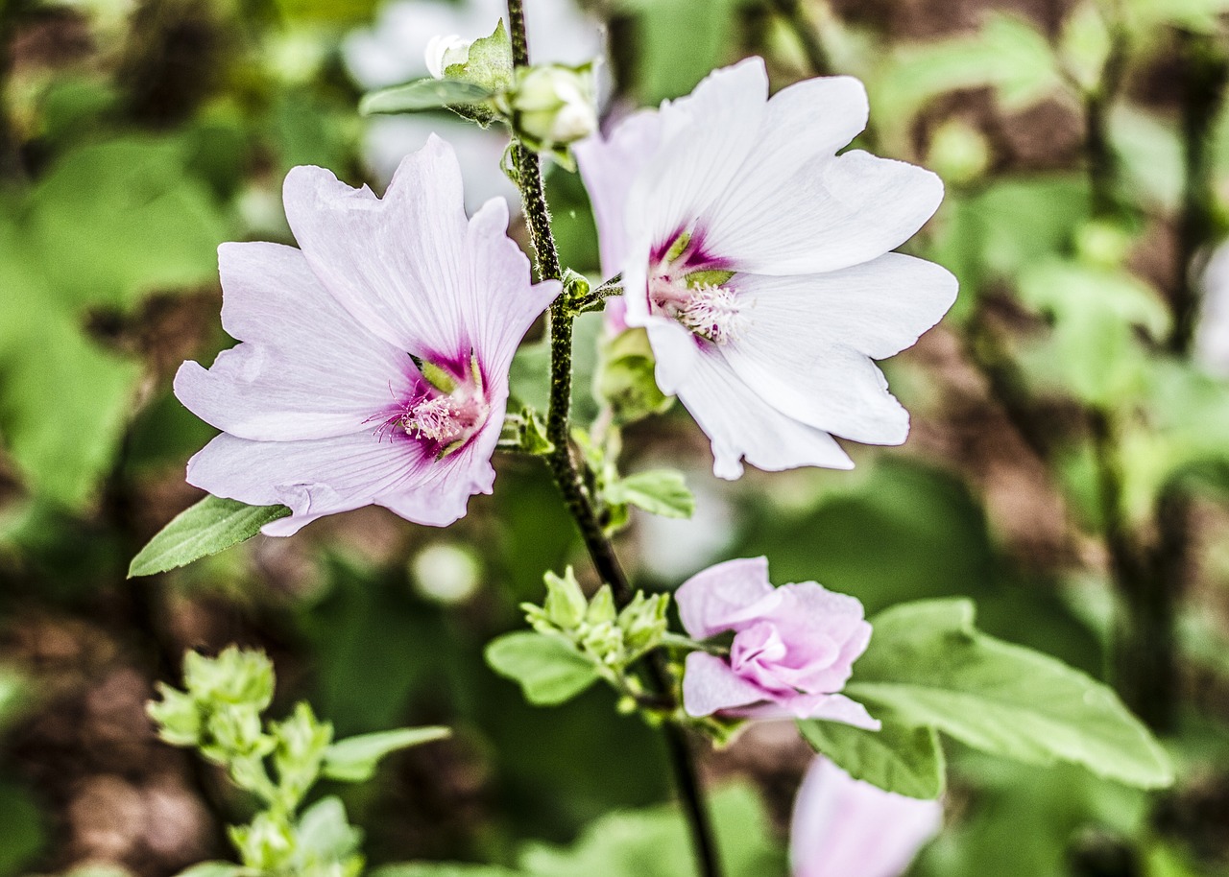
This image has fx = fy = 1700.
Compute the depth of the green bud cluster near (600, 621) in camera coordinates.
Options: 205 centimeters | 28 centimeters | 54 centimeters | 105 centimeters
28 centimeters
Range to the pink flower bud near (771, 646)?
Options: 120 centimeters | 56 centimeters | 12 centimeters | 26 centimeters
26 centimeters
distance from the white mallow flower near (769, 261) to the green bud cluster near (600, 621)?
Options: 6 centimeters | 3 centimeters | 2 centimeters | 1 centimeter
6 centimeters
